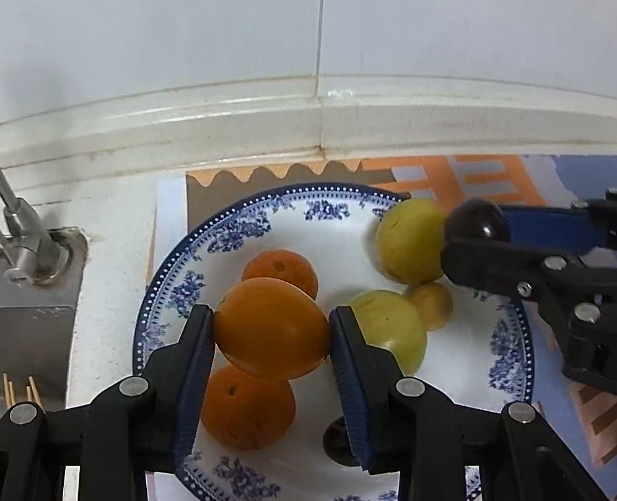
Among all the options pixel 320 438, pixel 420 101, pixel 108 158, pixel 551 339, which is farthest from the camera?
pixel 420 101

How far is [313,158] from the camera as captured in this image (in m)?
0.29

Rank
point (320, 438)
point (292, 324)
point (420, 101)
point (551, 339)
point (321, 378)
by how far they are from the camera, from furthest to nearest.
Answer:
point (420, 101)
point (551, 339)
point (321, 378)
point (320, 438)
point (292, 324)

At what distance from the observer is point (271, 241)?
23.2 centimetres

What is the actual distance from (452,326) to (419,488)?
0.537 ft

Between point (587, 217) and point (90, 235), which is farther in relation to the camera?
point (90, 235)

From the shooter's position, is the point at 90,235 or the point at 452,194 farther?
the point at 452,194

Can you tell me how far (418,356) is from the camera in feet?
0.55

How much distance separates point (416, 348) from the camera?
0.16 metres

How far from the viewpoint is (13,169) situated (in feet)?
0.79

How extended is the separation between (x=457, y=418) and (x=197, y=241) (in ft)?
0.60

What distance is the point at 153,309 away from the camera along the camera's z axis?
18.9cm

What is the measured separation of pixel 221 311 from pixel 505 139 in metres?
0.35

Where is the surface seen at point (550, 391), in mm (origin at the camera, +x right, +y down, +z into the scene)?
(145, 86, 183)

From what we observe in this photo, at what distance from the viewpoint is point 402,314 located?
0.536 feet

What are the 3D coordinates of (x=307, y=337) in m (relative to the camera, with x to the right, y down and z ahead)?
(0.000, 0.025, 0.108)

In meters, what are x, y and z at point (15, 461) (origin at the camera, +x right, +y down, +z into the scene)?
(-0.052, 0.041, 0.046)

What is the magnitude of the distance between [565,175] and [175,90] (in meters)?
0.37

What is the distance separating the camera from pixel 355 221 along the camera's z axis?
245mm

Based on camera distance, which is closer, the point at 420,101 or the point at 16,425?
the point at 16,425

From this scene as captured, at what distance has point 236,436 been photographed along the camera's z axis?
0.14m

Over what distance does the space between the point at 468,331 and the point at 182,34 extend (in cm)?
26.0

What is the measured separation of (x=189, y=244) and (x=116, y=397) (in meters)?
0.16
